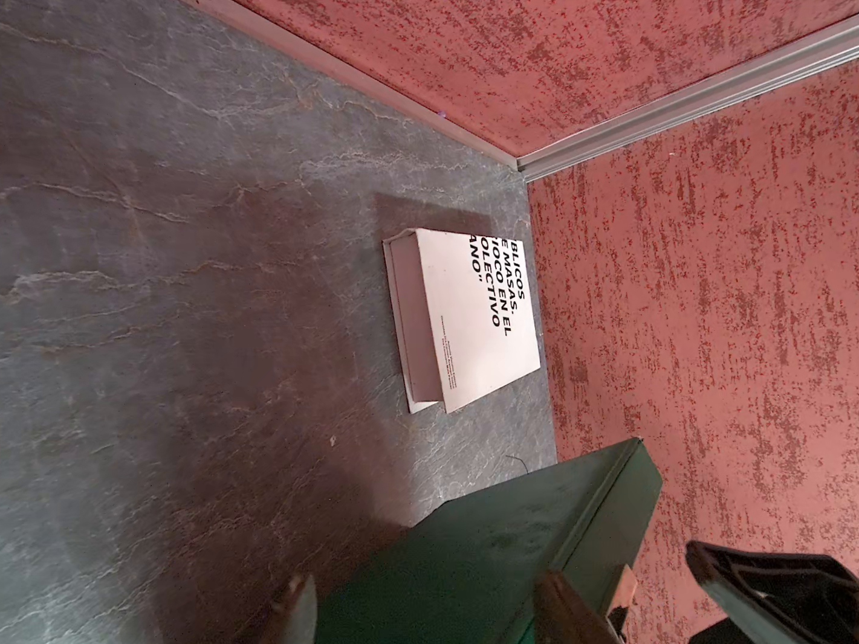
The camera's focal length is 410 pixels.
Input: Horizontal alignment with the white book at (457, 278) requires moving which way, left or right?
Output: right
Input: How far ahead of your fingertips is the white book at (457, 278), counting only the way the gripper faces? [cm]
Output: 32.6 cm
